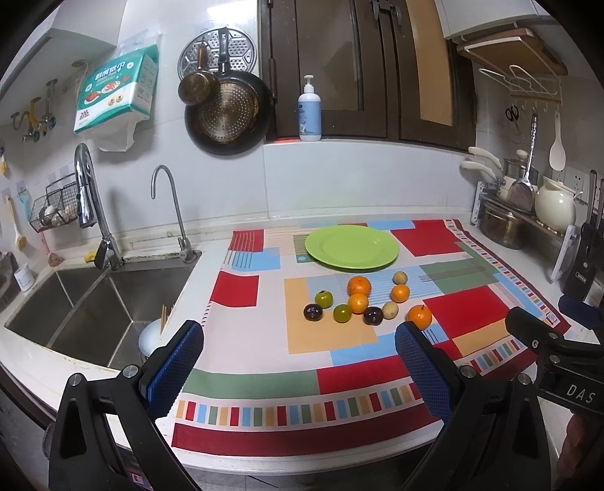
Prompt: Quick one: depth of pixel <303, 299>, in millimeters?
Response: It's 398 mm away.

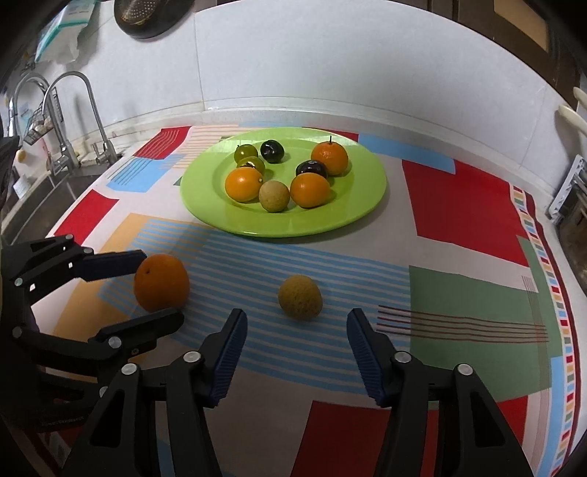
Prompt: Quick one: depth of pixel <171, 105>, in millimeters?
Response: It's 328 mm away.

